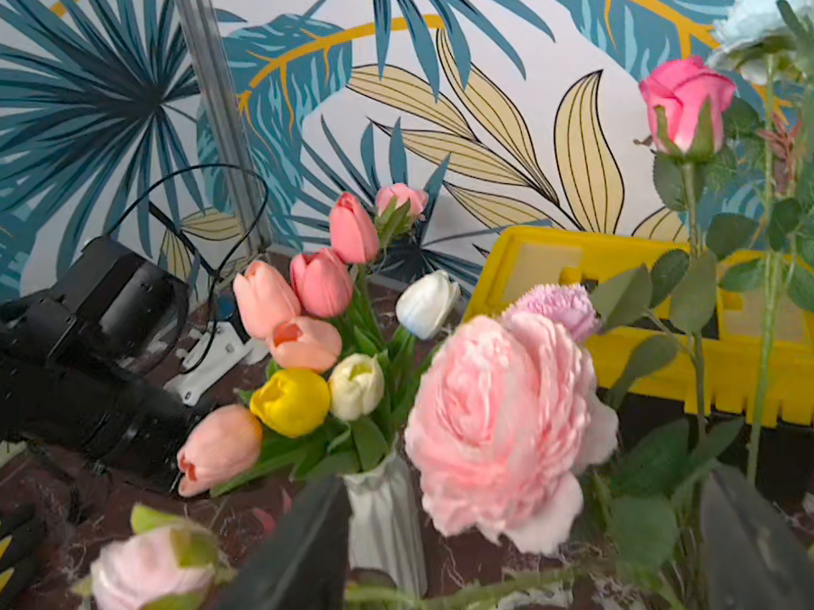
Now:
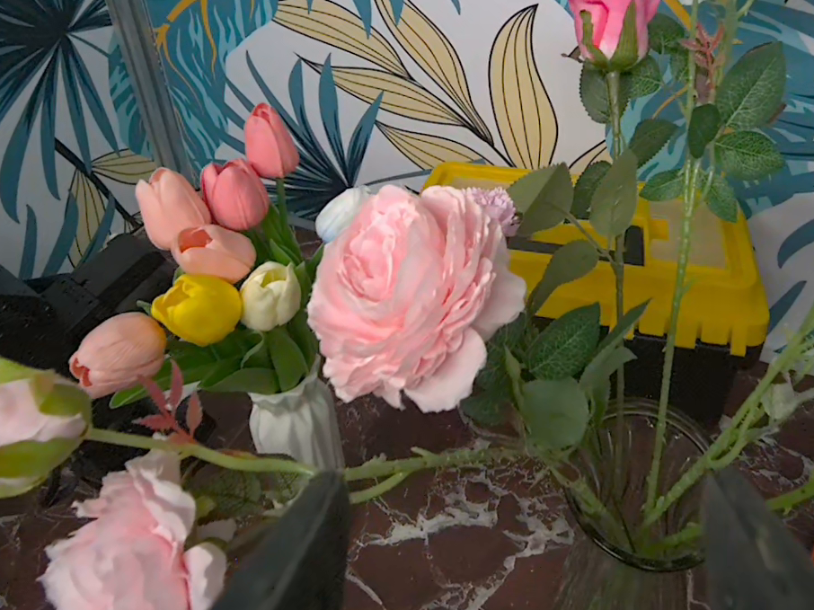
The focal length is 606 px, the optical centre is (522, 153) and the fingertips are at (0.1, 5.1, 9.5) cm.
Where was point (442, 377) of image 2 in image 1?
[539, 520]
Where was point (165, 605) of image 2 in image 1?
out of view
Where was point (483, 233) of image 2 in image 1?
[575, 369]
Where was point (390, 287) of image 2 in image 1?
[488, 428]
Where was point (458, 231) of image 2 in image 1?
[552, 368]
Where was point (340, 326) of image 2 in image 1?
[439, 461]
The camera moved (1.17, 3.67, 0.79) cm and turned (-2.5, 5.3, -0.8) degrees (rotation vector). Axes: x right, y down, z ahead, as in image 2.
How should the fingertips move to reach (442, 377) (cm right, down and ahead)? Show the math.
In image 1: (539, 520)
Lens distortion: small, but non-square pixels can throw off triangulation
Depth by eye ~ 20.3 cm
Right of the camera ~ -2.7 cm
Down from the camera ~ 7.0 cm
From the fingertips = (right, down, depth) - fingertips = (-2.7, 7.0, 20.3) - (0.1, 5.1, 9.5) = (-2.8, 1.9, 10.8) cm
Would closing now pinch that exact spot? no
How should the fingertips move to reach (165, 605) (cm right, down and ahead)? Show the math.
In image 1: out of view, so can't triangulate
Depth by eye ~ 17.2 cm
Right of the camera ~ -10.1 cm
Down from the camera ~ 12.0 cm
From the fingertips = (right, down, depth) - fingertips = (-10.1, 12.0, 17.2) - (0.1, 5.1, 9.5) = (-10.2, 6.9, 7.7) cm
Would closing now pinch that exact spot? no
